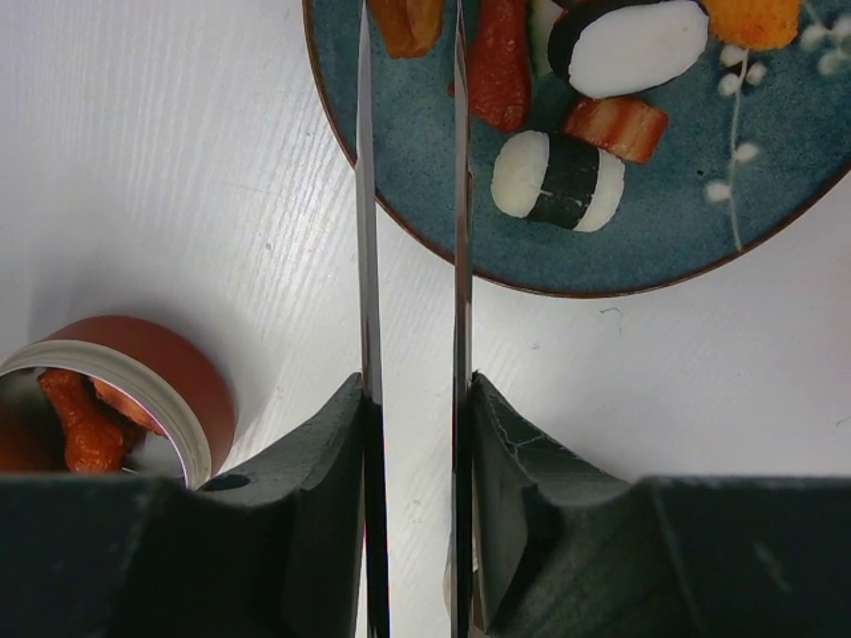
> Is the food at (556,180) too big across to fit between gripper fingers set to 50 mm? True or false?
False.
> Move the food at (556,180), not the camera: which way, horizontally, gets it centred in the image?
left
> Which horizontal direction must the blue plate at (672,233) itself travel to be centred in the picture?
left
